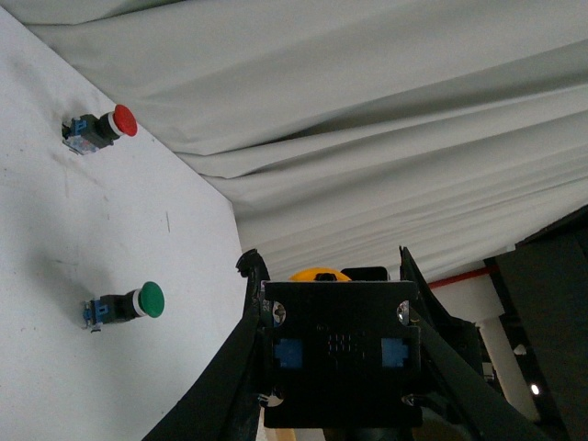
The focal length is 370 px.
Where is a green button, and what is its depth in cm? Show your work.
Location: (152, 302)
Edge pixels: (151, 281), (151, 316)
Span in the image = 316 - 281 = 35 px
Actual span: about 3.5 cm
Distance = focal length * actual span / span in the image = 370 * 3.5 / 35 = 37.0 cm
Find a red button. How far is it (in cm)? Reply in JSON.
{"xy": [123, 117], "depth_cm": 42.2}
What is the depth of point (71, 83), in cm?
46.4
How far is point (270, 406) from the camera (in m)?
0.075
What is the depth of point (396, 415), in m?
0.073
